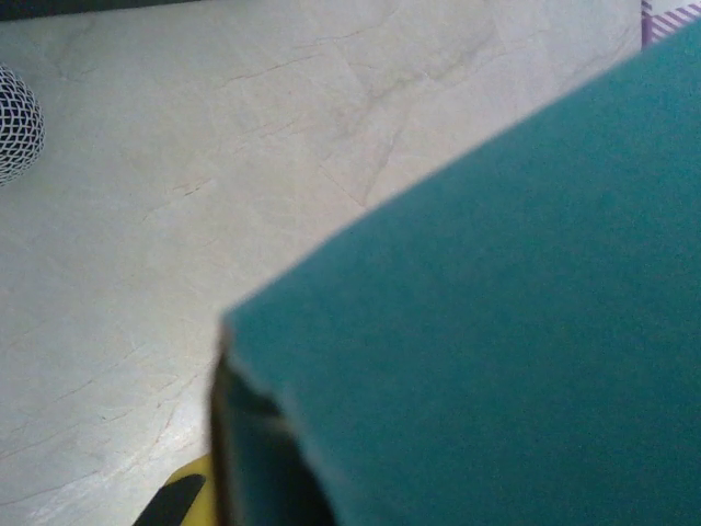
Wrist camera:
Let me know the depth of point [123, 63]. The estimated depth of point [123, 63] from the camera is 19 centimetres.
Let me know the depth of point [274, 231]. The estimated depth of point [274, 231] from the camera is 25 centimetres.
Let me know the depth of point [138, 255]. The estimated depth of point [138, 255] from the camera is 21 centimetres.
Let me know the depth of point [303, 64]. The estimated depth of point [303, 64] from the camera is 25 centimetres.
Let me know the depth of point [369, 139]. The estimated depth of point [369, 139] from the camera is 28 centimetres.
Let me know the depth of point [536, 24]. The estimated depth of point [536, 24] from the camera is 39 centimetres.
